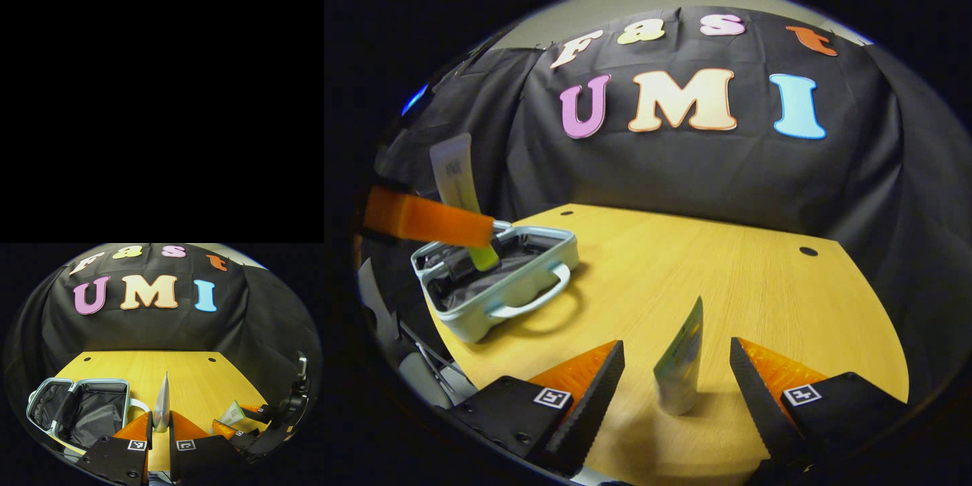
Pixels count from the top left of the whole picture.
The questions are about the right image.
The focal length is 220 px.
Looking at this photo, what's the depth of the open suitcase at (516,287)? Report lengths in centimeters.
28.2 cm.
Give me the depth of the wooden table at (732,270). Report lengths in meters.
0.402 m.
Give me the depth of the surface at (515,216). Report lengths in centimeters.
100.1 cm.
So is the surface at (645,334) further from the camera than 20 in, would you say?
No.
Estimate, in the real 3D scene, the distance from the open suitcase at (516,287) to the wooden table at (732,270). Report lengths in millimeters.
392 mm.
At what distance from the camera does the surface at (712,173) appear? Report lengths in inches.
24.9 in.
